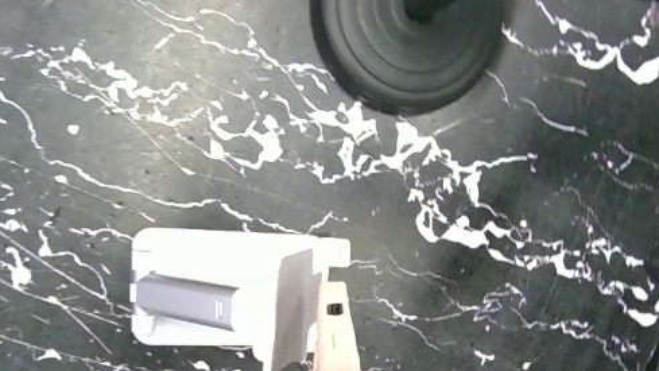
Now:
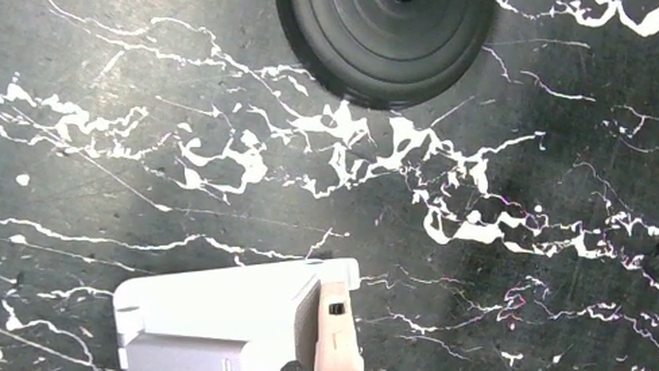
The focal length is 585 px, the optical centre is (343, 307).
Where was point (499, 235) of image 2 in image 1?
[484, 242]
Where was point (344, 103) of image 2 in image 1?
[357, 103]
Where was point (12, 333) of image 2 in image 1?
[42, 260]
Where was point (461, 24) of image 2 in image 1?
[468, 49]
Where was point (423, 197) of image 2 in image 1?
[418, 197]
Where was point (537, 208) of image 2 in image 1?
[522, 223]
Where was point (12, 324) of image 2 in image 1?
[44, 251]
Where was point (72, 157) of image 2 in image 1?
[117, 116]
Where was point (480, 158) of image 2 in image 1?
[474, 170]
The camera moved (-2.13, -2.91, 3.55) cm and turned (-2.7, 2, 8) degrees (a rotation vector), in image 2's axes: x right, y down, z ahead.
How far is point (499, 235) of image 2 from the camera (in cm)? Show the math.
Match in image 1: (484, 242)
Lens distortion: small
Corrected for the turn = (484, 242) rotated by (2.7, -2, -8) degrees = (451, 197)
Disparity in x = 451 − 499 = -48 px
Pixels from centre = 451 − 343 = 108 px
Depth = (focal length × move right − pixels from centre × move ahead) ÷ disparity = (585 × (-2.13) − 108 × 3.55) ÷ (-48) = (-1246.05 − 383.4) ÷ (-48) = -1629.45 ÷ (-48) = 33.9 cm
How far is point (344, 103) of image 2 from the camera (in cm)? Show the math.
Match in image 1: (357, 103)
Lens distortion: small
Corrected for the turn = (357, 103) rotated by (2.7, -2, -8) degrees = (306, 73)
Disparity in x = 306 − 344 = -38 px
Pixels from centre = 306 − 343 = -37 px
Depth = (focal length × move right − pixels from centre × move ahead) ÷ disparity = (585 × (-2.13) − (-37) × 3.55) ÷ (-38) = (-1246.05 − (-131.35)) ÷ (-38) = -1114.7 ÷ (-38) = 29.3 cm
